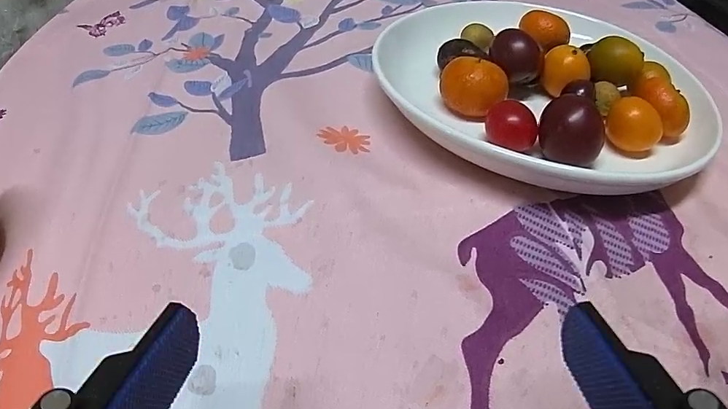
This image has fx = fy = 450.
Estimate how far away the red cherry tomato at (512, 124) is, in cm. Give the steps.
Actual span ≈ 3.1 cm
Edges: (486, 116), (538, 133)
Span in the image = √((538 - 486)² + (133 - 116)²) = 55 px
Depth = focal length · actual span / span in the image = 450 · 3.1 / 55 = 25.4 cm
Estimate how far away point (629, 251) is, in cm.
20.7
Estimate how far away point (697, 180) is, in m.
0.244
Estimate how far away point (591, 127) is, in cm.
22.3
